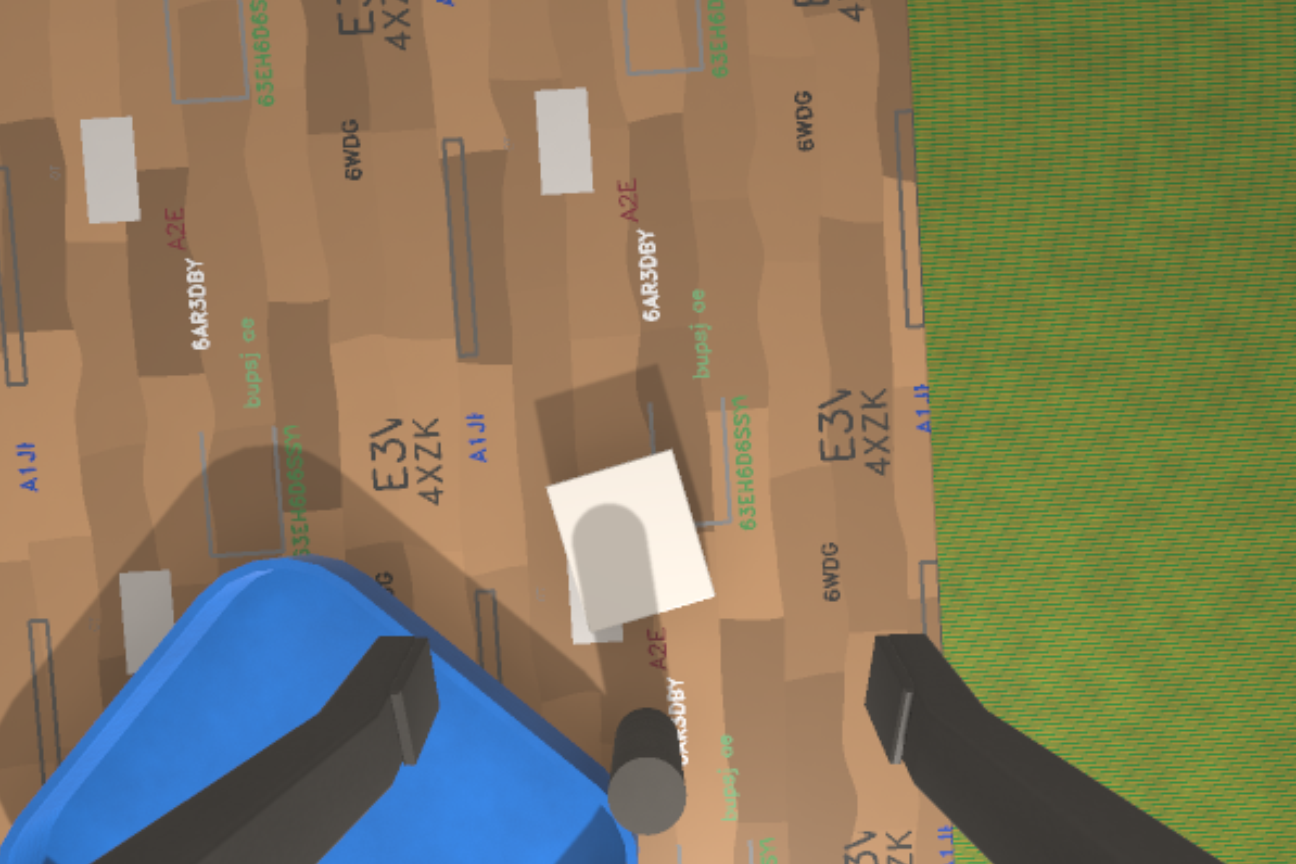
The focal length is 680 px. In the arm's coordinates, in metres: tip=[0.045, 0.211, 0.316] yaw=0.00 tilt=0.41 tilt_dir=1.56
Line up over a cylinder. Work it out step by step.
Cylinder: at (648, 773)
Going straight down, the gripper lands at: (647, 560)
Gap right in the picture ~ 0.000 m
Gap up in the picture ~ -0.094 m
Picture right, in the arm's axes = (cos(yaw), sin(yaw)) = (cos(0.00), sin(0.00)) = (1.000, 0.000)
Picture up, in the arm's axes = (-sin(yaw), cos(yaw)) = (0.000, 1.000)
Move = gap right * picture right + gap up * picture up = 0.000 * (1.000, 0.000) + (-0.094) * (0.000, 1.000) = (0.000, -0.094) m
Goal = tip + move = (0.045, 0.211) + (0.000, -0.094) = (0.045, 0.117) m
Distance to move = sqrt(0.000**2 + (-0.094)**2) = 0.094 m
Lined up before moving (within 0.02 m)? 0.094 >= 0.02, so no
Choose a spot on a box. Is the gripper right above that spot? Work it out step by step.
Box: at (630, 541)
Going straight down, the gripper lands at: (647, 560)
Gap right in the picture ~ -0.009 m
Gap up in the picture ~ 0.010 m
Picture right, in the arm's axes = (cos(yaw), sin(yaw)) = (cos(0.00), sin(0.00)) = (1.000, 0.000)
Picture up, in the arm's axes = (-sin(yaw), cos(yaw)) = (0.000, 1.000)
Move = gap right * picture right + gap up * picture up = -0.009 * (1.000, 0.000) + 0.010 * (0.000, 1.000) = (-0.009, 0.010) m
Goal = tip + move = (0.045, 0.211) + (-0.009, 0.010) = (0.036, 0.221) m
Distance to move = sqrt((-0.009)**2 + 0.010**2) = 0.013 m
Lined up (within 0.02 m)? 0.013 < 0.02, so yes
